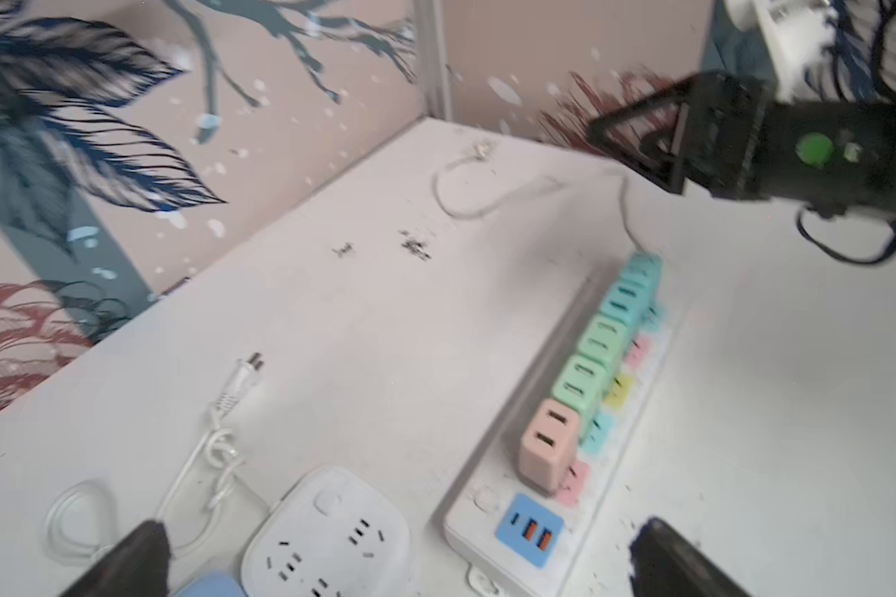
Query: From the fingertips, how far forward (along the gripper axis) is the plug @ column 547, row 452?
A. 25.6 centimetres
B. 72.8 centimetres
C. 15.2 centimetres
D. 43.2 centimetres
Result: C.
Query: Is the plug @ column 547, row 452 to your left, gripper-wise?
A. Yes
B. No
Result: B.
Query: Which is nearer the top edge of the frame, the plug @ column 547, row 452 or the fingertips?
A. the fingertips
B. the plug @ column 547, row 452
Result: B.
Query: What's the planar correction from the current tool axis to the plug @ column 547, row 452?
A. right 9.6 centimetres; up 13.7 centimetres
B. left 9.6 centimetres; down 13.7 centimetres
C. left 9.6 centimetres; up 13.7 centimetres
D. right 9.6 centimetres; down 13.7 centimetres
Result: D.
